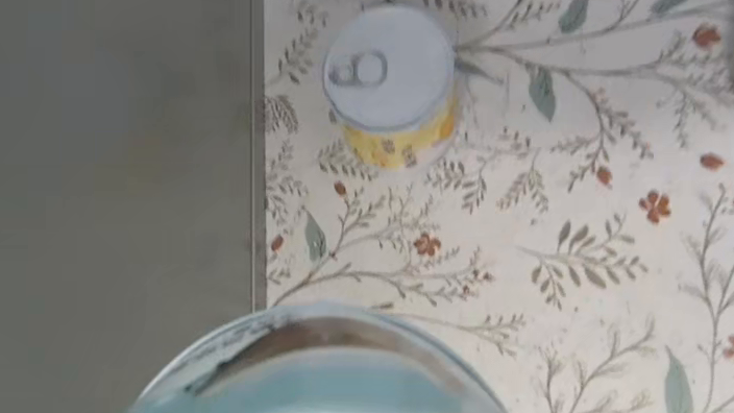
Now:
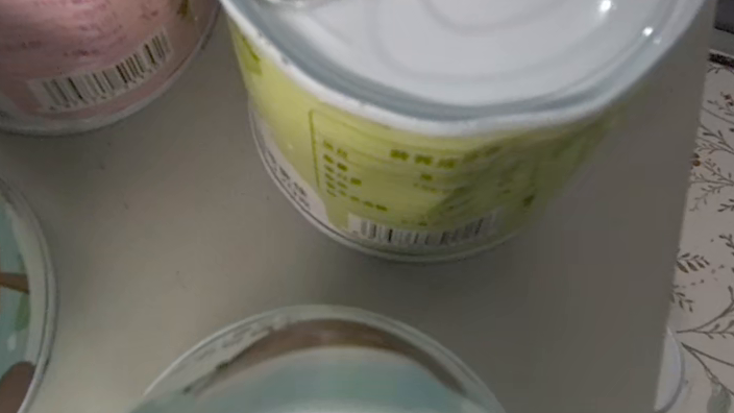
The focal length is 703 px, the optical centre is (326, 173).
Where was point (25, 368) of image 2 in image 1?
out of view
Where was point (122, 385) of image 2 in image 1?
out of view
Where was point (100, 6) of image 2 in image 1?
out of view
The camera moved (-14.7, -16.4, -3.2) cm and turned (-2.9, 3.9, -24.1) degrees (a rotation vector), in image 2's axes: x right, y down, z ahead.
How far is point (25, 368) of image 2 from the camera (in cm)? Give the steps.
In image 1: out of view, so can't triangulate
Depth ≈ 13.3 cm
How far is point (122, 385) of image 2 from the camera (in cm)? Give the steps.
In image 1: out of view, so can't triangulate
Depth ≈ 13.8 cm
